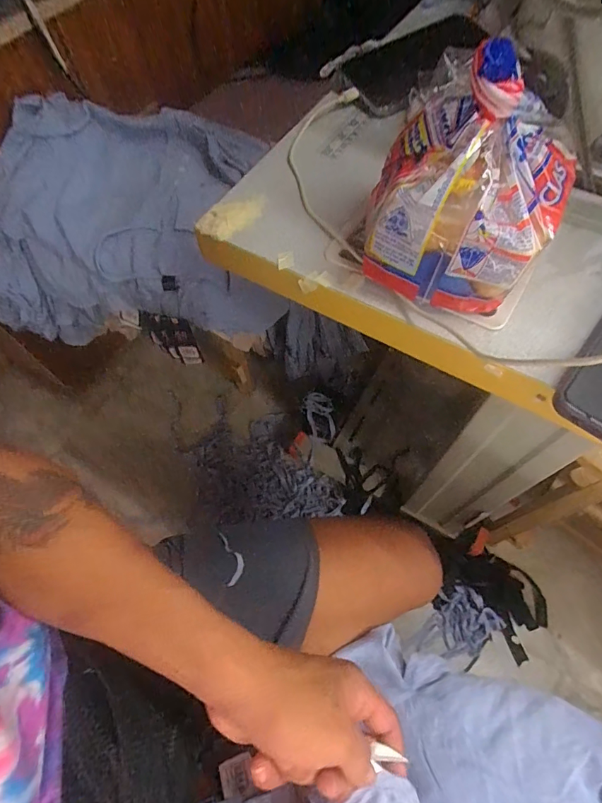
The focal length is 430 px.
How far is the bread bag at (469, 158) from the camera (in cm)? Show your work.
Opposite edges: (511, 39), (396, 293)
True size ≈ 18.2 cm
Apparent size = √((511 − 396)² + (293 − 39)²) = 279 px
Distance from the camera = focal length × true size / apparent size = 430 × 18.2 / 279 = 28.1 cm
